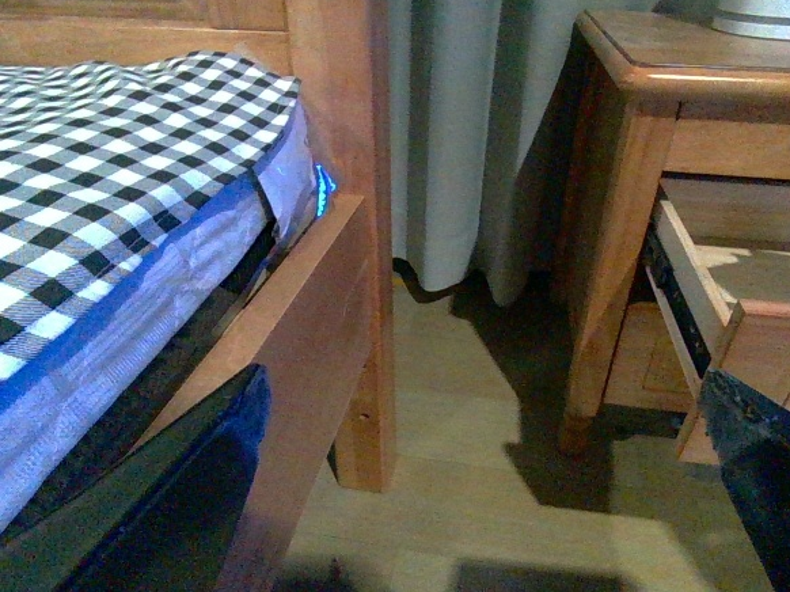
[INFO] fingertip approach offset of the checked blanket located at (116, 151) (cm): 17.0
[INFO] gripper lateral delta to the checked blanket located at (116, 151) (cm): 15.8 left
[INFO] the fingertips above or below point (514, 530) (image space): above
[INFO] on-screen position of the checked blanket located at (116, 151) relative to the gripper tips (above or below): above
